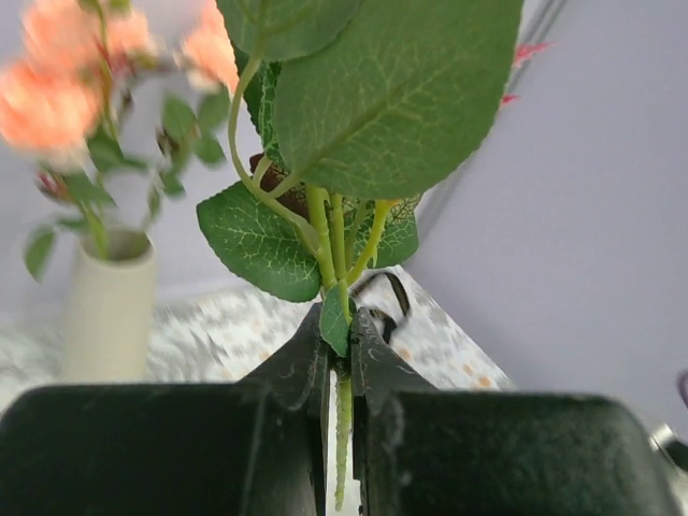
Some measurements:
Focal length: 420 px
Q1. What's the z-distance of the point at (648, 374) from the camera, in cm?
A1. 71.6

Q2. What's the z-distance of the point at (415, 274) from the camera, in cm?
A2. 106.1

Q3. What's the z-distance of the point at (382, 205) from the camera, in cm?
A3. 11.7

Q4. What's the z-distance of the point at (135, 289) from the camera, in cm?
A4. 42.7

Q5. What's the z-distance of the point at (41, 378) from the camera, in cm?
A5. 50.3

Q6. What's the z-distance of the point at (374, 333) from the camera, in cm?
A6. 11.5

